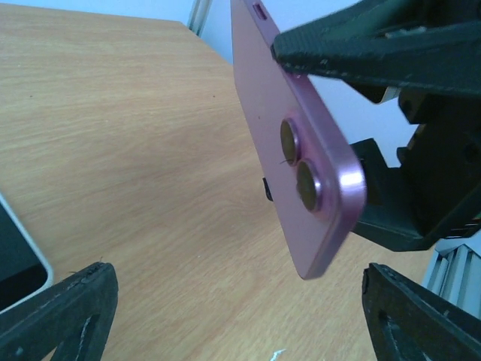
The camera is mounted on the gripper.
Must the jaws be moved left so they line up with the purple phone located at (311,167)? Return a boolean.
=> False
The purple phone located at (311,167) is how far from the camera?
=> Approx. 84 mm.
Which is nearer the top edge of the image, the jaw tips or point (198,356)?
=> The jaw tips.
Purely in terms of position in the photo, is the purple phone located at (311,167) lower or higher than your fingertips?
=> Higher.
